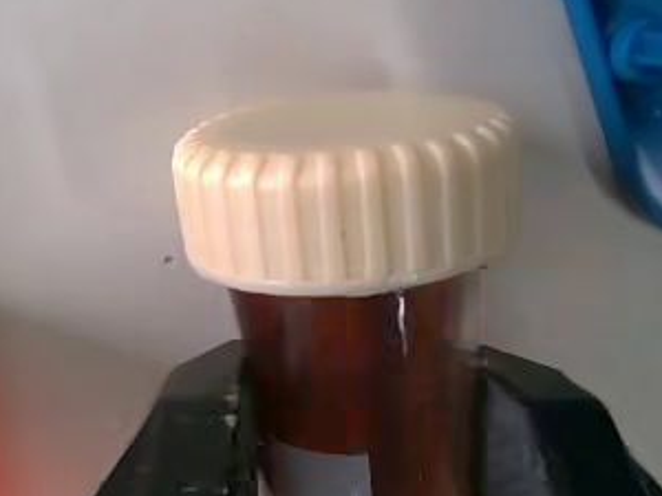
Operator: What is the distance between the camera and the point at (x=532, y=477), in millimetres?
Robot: 75 millimetres
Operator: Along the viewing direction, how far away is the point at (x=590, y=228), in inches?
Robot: 4.5 inches
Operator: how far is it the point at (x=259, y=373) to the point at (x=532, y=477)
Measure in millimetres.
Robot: 28 millimetres
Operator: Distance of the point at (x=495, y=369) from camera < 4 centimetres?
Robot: no
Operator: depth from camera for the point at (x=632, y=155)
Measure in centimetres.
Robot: 10.6 centimetres
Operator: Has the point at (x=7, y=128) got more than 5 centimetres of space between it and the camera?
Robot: yes
